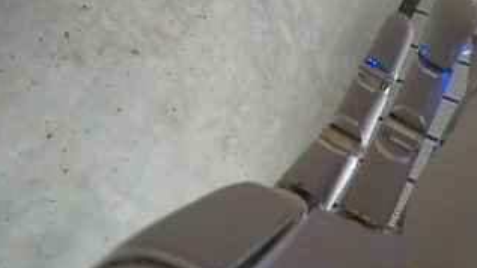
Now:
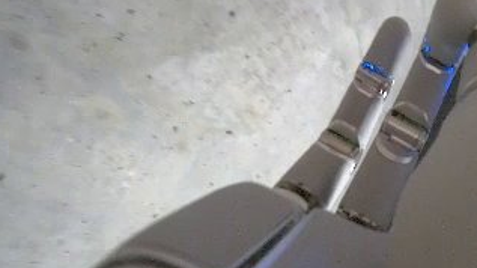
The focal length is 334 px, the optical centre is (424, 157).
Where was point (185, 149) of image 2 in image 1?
[83, 62]
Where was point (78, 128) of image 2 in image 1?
out of view
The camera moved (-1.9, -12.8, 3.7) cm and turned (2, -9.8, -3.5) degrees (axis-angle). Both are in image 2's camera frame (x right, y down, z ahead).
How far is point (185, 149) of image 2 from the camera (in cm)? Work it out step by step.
In image 1: (83, 62)
Lens distortion: small, but non-square pixels can throw off triangulation
Estimated depth ≈ 54.5 cm
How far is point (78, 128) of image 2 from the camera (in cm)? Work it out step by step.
In image 1: out of view, so can't triangulate
Estimated depth ≈ 41.2 cm
